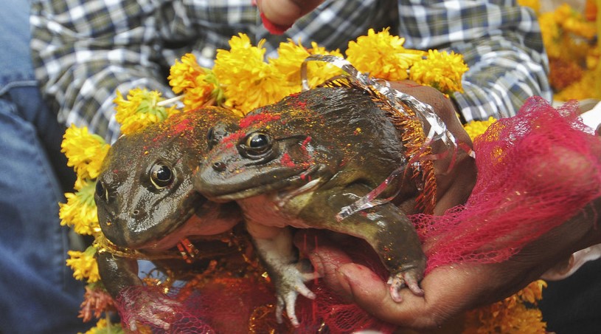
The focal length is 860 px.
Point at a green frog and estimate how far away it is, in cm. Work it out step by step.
Position in the image: (315, 183)
Edges: (218, 125), (424, 256)
Span in pixels = sqrt((424 - 218)^2 + (256 - 125)^2) = 244 px
Real span: about 12.0 cm
Depth = focal length * real span / span in pixels = 860 * 12.0 / 244 = 42.3 cm
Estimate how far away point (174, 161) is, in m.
0.443
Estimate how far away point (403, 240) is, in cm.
42.1
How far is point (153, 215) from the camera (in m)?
0.425
